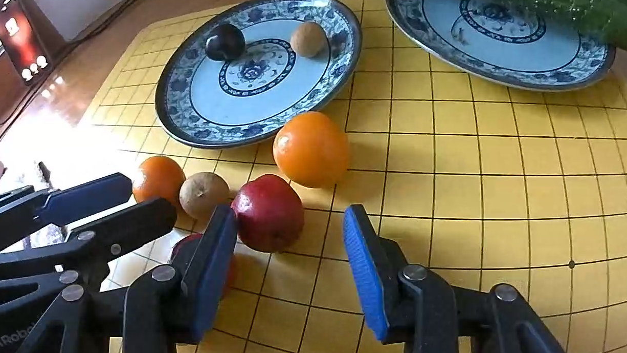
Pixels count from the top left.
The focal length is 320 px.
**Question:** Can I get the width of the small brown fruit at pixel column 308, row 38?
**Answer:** Probably around 2.3 cm.

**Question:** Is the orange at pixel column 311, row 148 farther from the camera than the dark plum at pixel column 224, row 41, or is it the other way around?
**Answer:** I think the dark plum.

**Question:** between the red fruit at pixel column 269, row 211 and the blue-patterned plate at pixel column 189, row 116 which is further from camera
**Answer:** The blue-patterned plate is farther.

